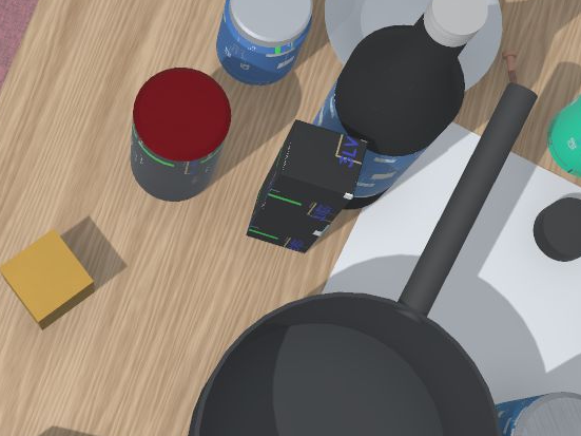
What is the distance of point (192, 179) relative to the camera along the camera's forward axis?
805 millimetres

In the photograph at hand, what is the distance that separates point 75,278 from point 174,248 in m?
0.092

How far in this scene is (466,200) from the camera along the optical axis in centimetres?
76.1

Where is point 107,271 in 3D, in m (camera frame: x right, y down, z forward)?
(-0.137, 0.040, 0.845)

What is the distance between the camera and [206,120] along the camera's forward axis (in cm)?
75.5

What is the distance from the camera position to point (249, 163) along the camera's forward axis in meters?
0.880

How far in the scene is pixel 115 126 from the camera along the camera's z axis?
871 mm

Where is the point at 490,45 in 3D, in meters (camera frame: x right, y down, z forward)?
(0.159, -0.137, 0.914)

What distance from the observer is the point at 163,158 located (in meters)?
0.752

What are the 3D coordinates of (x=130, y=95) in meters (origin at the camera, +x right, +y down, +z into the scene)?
(-0.125, -0.095, 0.878)

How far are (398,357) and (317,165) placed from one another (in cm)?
22.2

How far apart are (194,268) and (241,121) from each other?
12.3 cm

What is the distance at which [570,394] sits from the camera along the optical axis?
2.510 feet

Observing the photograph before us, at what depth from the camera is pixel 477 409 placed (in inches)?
30.41

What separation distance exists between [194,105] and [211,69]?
0.469 ft

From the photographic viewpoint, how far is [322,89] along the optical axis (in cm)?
90.3

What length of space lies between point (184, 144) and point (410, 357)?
9.36 inches
